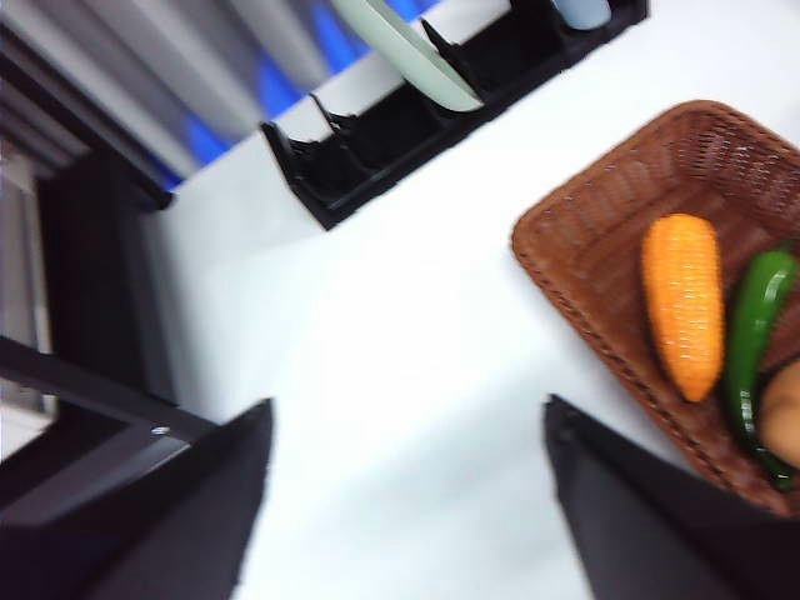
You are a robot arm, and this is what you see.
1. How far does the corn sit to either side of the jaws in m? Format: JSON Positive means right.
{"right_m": 0.188}
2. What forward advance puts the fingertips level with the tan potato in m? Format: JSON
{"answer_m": 0.164}
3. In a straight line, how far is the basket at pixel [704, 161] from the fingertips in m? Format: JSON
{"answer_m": 0.436}
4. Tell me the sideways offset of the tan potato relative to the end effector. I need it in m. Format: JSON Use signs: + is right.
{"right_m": 0.209}
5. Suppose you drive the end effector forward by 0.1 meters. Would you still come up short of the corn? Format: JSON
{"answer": true}
